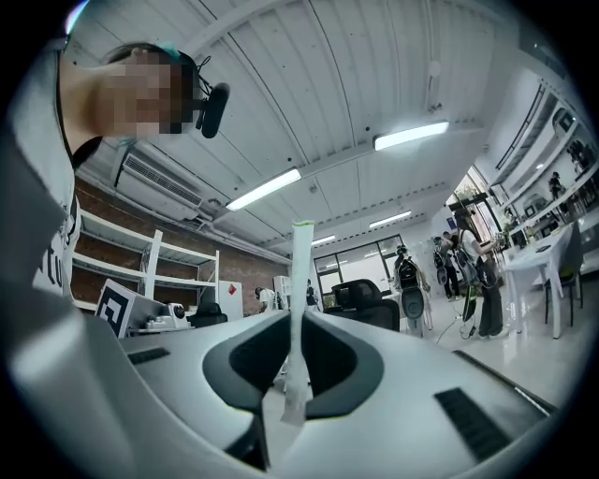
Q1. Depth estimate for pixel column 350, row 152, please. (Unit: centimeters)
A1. 166.3 cm

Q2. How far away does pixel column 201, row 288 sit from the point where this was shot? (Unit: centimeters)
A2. 201.9 cm

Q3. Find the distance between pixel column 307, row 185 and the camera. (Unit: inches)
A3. 90.7 in

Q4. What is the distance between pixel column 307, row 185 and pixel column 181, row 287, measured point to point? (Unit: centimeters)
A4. 262.4 cm

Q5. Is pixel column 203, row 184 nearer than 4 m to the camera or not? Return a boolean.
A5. true

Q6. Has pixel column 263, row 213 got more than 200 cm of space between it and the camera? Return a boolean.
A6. true

